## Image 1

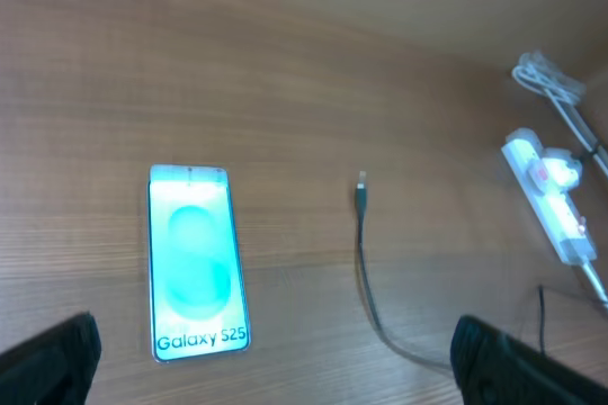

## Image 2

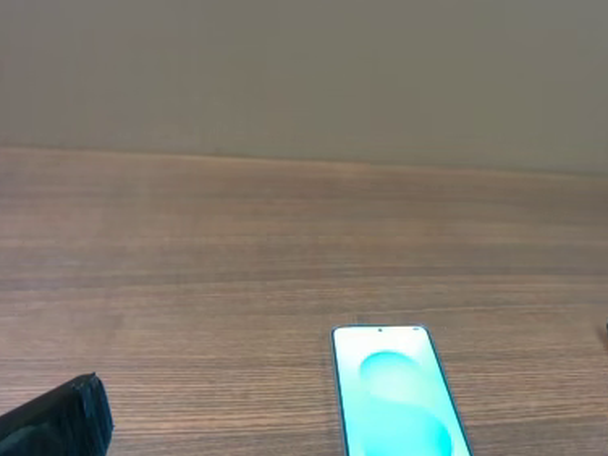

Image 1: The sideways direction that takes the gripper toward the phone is left.
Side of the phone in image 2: right.
